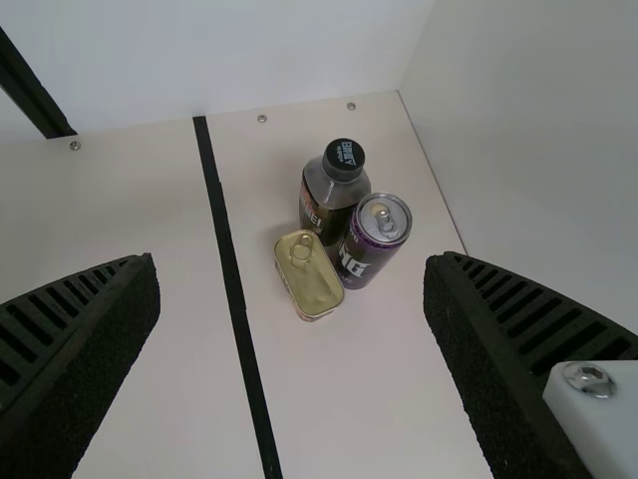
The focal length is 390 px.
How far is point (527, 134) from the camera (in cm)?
39.8
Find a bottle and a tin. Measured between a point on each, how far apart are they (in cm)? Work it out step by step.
Bottle: pixel (324, 200), depth ≈ 40.3 cm
Tin: pixel (313, 284), depth ≈ 44.5 cm
Offset across the image ≈ 9.2 cm
Depth offset = 44.5 − 40.3 = 4.2 cm
Straight-line distance = √(offset across the image² + depth offset²) = √(9.2² + 4.2²) = 10.1 cm
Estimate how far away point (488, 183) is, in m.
0.470
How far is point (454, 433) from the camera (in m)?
0.443
